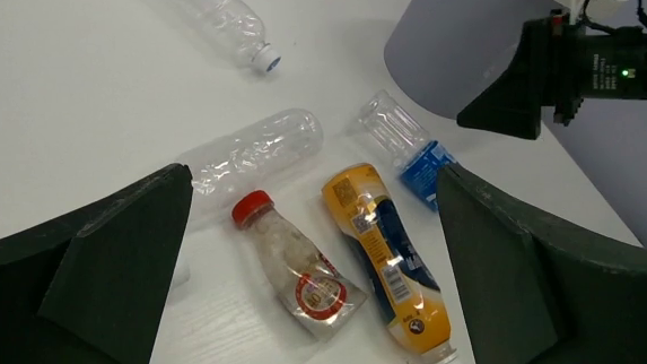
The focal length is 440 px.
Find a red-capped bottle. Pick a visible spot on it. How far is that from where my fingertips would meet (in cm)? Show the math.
Where the fingertips would meet: at (313, 165), depth ≈ 14.9 cm
Red-capped bottle: at (294, 263), depth ≈ 40.3 cm
Ahead = object depth - fingertip depth = 40.3 - 14.9 = 25.4 cm
Right of the fingertips ≈ -2.8 cm
Down from the fingertips ≈ 11.8 cm
Distance = sqrt(ahead^2 + right^2 + down^2) = sqrt(25.4^2 + (-2.8)^2 + 11.8^2) = 28.1 cm
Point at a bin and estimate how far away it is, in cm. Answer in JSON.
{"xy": [463, 32], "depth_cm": 59.2}
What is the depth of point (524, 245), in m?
0.08
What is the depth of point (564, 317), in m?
0.07
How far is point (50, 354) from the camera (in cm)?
7.5
